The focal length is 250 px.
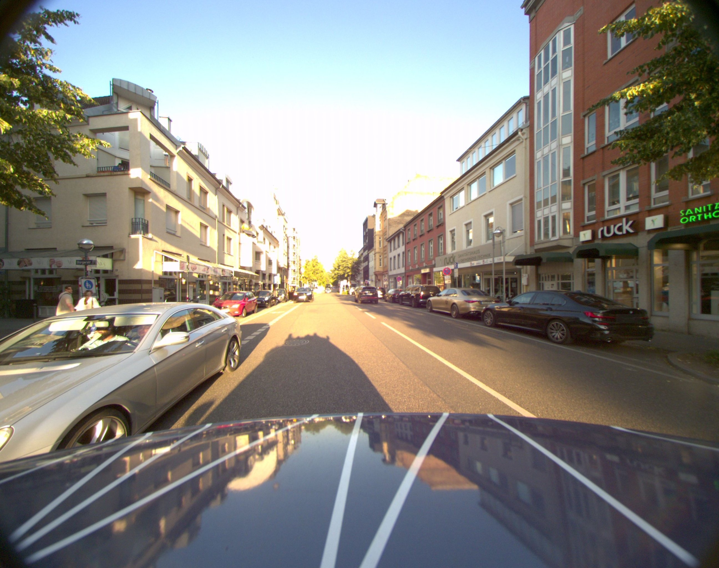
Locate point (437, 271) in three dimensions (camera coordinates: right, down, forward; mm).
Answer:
(6568, -1334, 21675)

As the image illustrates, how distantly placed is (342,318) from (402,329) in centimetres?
402

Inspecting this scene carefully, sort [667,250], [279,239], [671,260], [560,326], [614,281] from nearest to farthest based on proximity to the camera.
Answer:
[560,326] → [667,250] → [671,260] → [614,281] → [279,239]

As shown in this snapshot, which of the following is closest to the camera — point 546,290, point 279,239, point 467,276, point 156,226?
point 546,290

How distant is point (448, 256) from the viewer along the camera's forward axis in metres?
19.8

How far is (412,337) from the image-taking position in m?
7.92

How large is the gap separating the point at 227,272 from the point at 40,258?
9.50 metres

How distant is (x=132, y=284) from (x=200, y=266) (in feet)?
12.3

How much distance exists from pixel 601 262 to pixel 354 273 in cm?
4827

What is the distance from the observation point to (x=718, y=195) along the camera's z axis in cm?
685

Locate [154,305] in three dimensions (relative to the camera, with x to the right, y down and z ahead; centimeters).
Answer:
(-1056, 97, 1295)

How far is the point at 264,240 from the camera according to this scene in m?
37.8

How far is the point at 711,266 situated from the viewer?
7092 mm

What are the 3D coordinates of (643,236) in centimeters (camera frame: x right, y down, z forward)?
(947, -167, 847)

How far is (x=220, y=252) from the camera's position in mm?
22199

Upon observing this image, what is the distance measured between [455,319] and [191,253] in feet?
57.5

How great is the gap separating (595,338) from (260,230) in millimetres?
37110

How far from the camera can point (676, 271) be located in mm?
7661

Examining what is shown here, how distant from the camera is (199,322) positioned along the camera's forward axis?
4055 millimetres

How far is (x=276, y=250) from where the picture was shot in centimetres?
4241

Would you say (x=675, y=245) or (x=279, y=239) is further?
(x=279, y=239)

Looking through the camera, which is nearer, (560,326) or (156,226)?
(560,326)

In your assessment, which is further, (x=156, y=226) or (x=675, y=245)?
(x=156, y=226)
